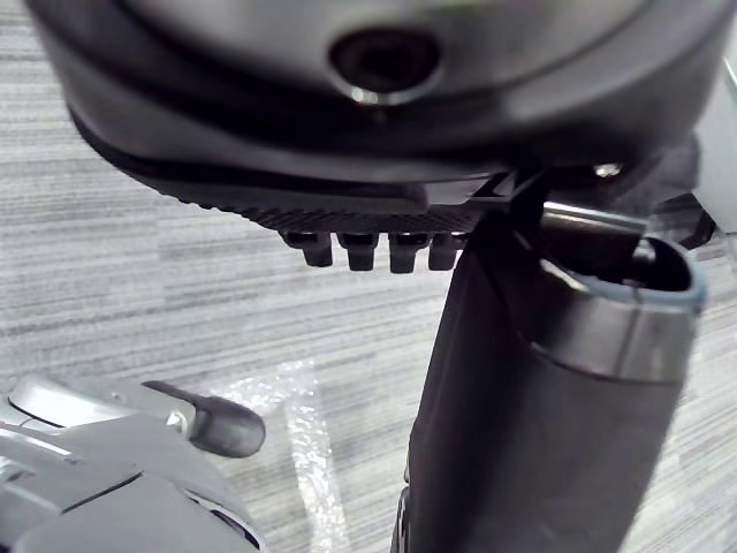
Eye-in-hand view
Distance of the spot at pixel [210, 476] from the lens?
The camera is 22.4 cm from the spot at pixel [210, 476].
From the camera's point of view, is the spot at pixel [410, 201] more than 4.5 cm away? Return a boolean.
true
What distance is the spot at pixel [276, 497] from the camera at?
Roughly 53.5 cm from the viewpoint.
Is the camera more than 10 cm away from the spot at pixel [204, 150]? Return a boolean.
false
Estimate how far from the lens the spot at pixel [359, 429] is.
59.0 cm or so.
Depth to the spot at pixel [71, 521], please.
That's 11.2 cm.
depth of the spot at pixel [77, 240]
49.6 cm or so.
